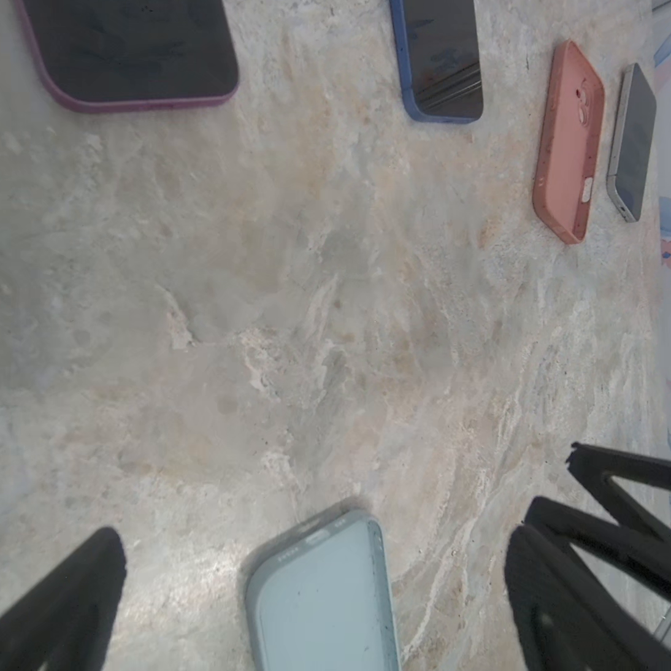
Would the NumPy slice img[:, img.shape[1] // 2:] include the phone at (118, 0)?
no

Which side edge of the image is the phone not close to, left or right?
right

